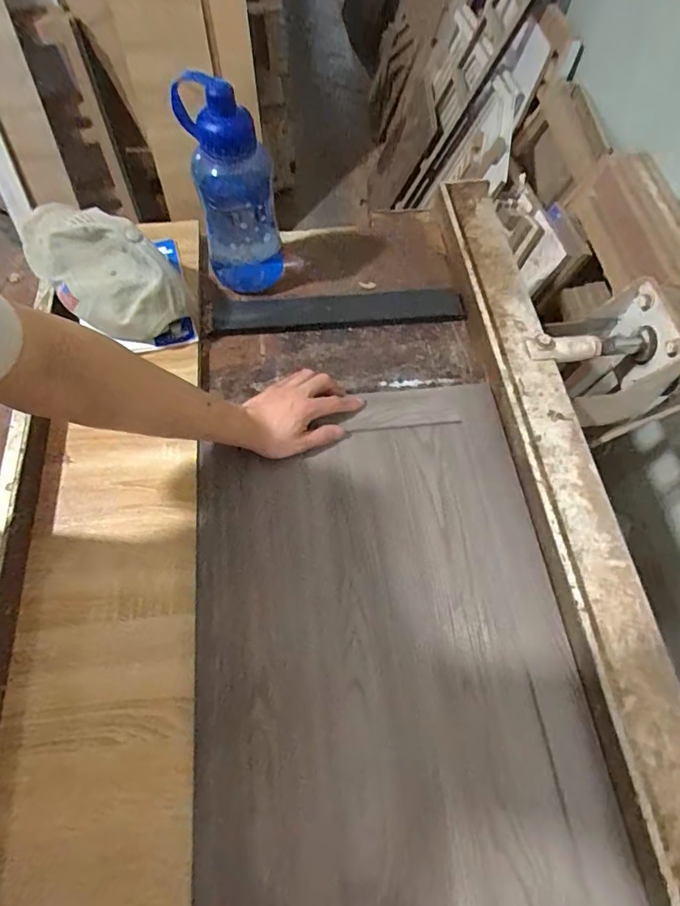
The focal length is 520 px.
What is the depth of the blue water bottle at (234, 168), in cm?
66.9
